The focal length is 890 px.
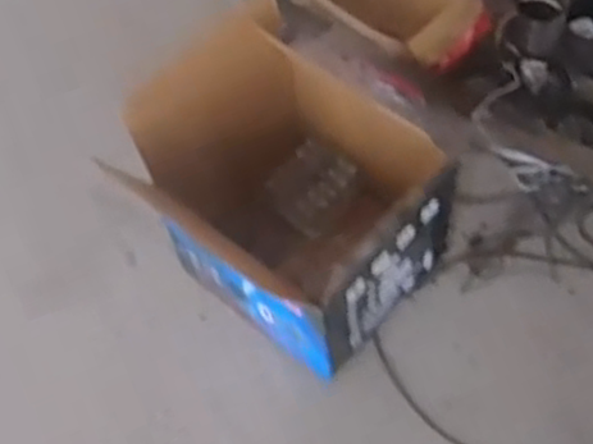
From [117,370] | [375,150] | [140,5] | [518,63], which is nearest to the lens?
[375,150]

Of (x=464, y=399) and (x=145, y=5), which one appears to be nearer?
(x=464, y=399)

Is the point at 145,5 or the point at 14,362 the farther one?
the point at 145,5

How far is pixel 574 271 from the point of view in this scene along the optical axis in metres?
1.617

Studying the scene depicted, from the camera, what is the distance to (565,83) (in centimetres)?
182.7

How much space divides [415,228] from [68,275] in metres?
0.702

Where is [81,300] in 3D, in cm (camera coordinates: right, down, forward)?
(-40.7, 14.8, 170.7)

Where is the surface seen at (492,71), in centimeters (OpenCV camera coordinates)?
(40.6, -31.3, 182.6)

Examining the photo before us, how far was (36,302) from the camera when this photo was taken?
1717mm

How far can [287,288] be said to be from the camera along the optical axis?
1.301 meters

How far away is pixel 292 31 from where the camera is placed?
6.211 ft

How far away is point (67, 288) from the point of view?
1.722 m

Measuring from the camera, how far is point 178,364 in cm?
161.1

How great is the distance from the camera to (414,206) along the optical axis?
1.421 m

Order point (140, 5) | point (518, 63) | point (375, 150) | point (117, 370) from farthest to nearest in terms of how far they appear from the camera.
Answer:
point (140, 5) > point (518, 63) > point (117, 370) > point (375, 150)

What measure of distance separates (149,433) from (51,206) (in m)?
0.543

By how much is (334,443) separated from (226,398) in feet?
0.686

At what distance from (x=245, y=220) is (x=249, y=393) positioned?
1.099ft

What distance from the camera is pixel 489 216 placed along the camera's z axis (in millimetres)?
1722

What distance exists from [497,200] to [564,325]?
0.293m

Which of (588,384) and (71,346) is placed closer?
(588,384)

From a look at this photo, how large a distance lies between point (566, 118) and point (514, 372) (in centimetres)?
54.9

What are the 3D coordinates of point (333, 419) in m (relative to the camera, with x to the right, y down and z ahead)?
(0.063, 0.333, 1.511)
